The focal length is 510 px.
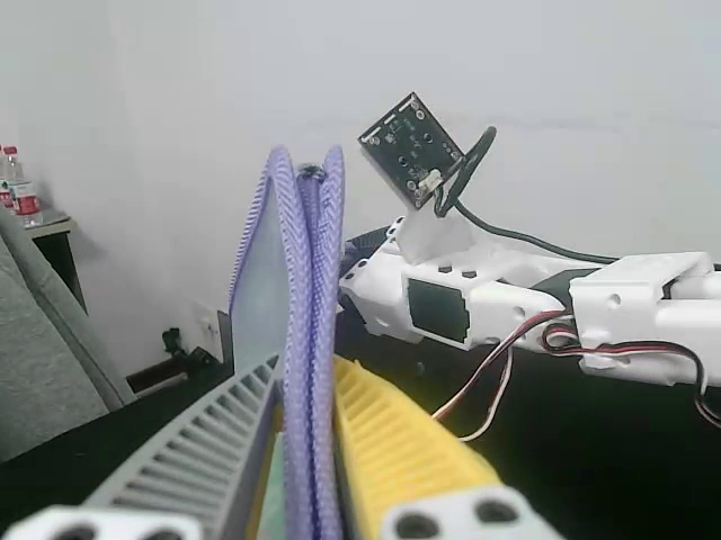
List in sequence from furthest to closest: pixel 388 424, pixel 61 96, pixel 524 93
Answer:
pixel 61 96
pixel 524 93
pixel 388 424

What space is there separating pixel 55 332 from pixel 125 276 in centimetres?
131.6

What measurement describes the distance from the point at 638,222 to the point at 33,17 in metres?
1.715

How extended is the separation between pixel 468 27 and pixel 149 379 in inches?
63.80

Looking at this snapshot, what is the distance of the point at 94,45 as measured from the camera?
61.02 inches

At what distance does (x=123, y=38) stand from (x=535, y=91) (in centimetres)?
125.4

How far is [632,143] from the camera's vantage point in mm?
633

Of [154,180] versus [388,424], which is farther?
[154,180]

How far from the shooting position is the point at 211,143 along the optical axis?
133.8 cm

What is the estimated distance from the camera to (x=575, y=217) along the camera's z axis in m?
0.710

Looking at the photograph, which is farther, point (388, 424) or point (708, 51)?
point (708, 51)

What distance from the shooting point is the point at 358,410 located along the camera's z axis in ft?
0.346

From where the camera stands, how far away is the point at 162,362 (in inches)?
76.00

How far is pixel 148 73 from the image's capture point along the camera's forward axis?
1435 mm

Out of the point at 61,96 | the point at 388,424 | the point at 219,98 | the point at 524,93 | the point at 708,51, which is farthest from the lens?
the point at 61,96

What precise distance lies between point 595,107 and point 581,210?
135 mm

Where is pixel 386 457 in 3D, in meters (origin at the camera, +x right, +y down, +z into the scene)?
(0.007, 0.035, 0.091)

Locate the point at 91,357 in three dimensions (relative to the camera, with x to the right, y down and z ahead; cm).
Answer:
(-33.2, 12.2, 66.6)

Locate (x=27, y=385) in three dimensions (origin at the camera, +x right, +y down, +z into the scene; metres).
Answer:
(-0.358, 0.137, 0.575)

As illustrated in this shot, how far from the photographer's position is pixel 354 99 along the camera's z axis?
37.39 inches

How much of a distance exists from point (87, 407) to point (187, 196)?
0.976 m

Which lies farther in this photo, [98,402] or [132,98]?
[132,98]

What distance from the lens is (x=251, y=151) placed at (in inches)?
48.44
